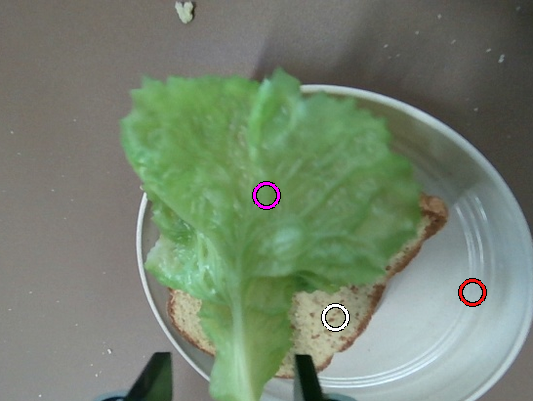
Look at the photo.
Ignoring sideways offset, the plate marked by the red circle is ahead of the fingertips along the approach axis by 2.1 cm.
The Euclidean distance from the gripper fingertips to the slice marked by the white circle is 6.1 cm.
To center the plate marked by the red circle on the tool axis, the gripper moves 11.4 cm right and 3.0 cm up.
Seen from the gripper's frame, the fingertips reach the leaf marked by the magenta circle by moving 1.4 cm right, 7.7 cm up and 1.0 cm back.
